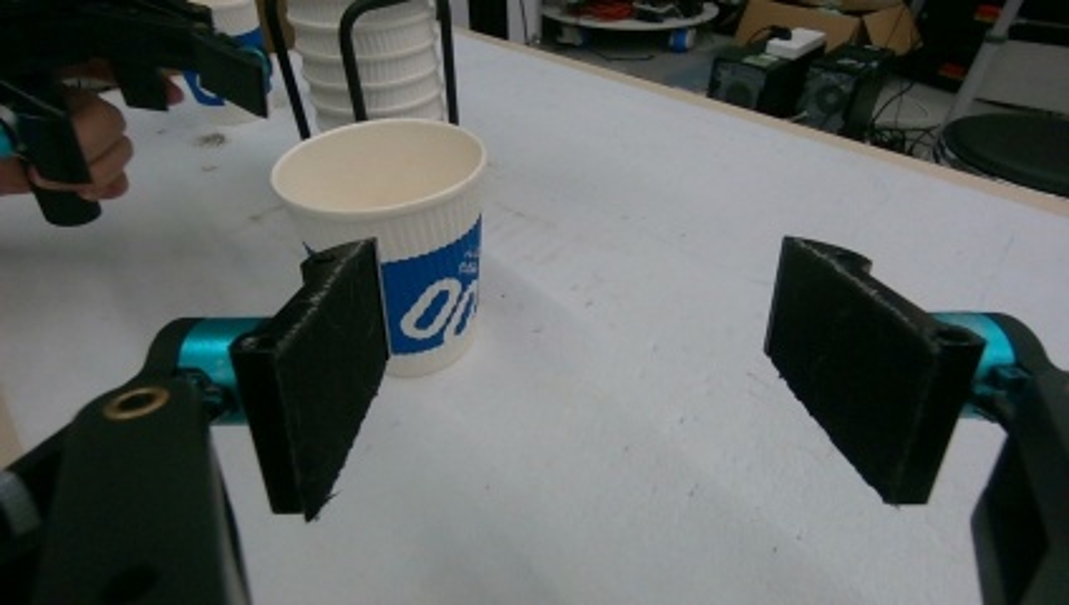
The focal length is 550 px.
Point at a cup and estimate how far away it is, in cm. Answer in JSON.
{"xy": [376, 182], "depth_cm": 23.8}
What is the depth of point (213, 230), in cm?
33.7
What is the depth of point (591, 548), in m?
0.18
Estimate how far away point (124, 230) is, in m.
0.34
